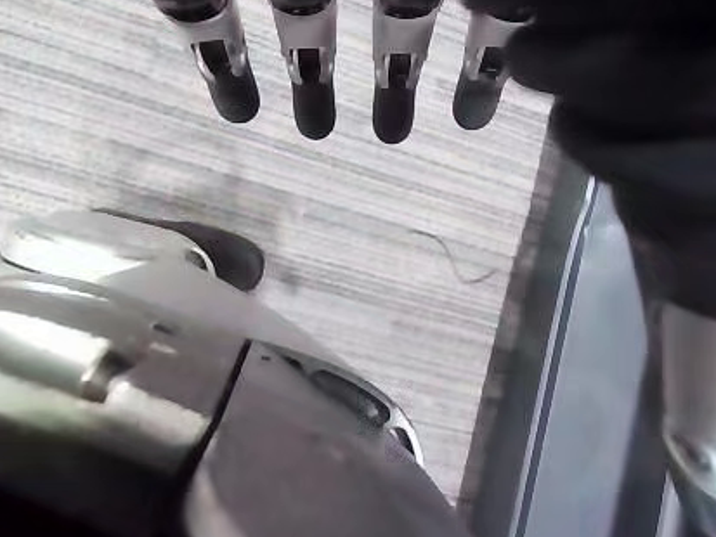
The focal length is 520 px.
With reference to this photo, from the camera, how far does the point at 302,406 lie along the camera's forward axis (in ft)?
0.293

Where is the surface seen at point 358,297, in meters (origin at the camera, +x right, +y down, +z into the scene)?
(0.001, 0.032, 0.601)

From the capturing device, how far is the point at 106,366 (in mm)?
68

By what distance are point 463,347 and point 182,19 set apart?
1.792 feet

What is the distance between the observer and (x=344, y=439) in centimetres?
8.8

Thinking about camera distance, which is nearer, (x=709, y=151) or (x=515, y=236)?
(x=709, y=151)

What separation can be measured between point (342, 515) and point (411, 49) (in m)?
0.120

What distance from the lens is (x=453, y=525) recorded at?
0.100m

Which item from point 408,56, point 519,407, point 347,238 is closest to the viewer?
point 408,56

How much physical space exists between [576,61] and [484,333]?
58.7 cm

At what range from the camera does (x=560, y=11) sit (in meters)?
0.059

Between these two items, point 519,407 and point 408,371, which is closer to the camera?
point 519,407

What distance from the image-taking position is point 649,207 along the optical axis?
6.8 cm

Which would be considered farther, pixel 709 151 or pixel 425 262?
pixel 425 262

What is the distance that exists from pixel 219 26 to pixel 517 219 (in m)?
0.558

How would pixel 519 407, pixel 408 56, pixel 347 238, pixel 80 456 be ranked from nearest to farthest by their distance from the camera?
pixel 80 456 → pixel 408 56 → pixel 519 407 → pixel 347 238

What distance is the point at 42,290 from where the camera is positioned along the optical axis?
82mm

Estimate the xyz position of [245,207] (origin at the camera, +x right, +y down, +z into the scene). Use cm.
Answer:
(-12.2, -6.8, 58.0)

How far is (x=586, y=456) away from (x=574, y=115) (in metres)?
0.515

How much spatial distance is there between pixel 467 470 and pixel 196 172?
45.8 centimetres

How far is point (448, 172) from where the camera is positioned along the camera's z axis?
2.056 ft

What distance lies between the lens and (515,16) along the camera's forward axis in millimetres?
67

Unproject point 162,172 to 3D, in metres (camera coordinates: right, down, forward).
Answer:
(-0.207, -0.102, 0.564)
